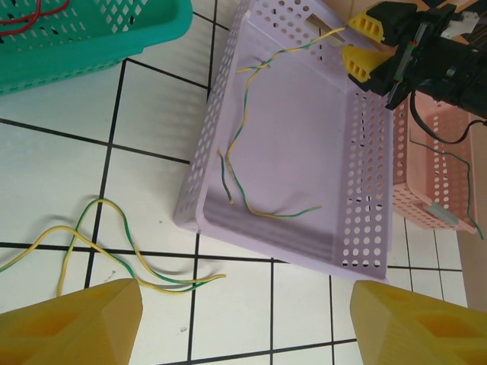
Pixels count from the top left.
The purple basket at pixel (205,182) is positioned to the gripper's left.
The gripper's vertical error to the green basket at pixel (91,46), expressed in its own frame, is 6.7 centimetres up.
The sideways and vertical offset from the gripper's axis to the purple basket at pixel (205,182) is 3.2 centimetres left and 3.6 centimetres down.
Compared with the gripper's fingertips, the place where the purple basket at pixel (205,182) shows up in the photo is higher.
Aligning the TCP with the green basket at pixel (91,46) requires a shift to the left.
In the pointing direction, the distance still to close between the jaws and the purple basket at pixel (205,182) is 15.2 centimetres.
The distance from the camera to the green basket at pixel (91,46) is 19.7 centimetres.
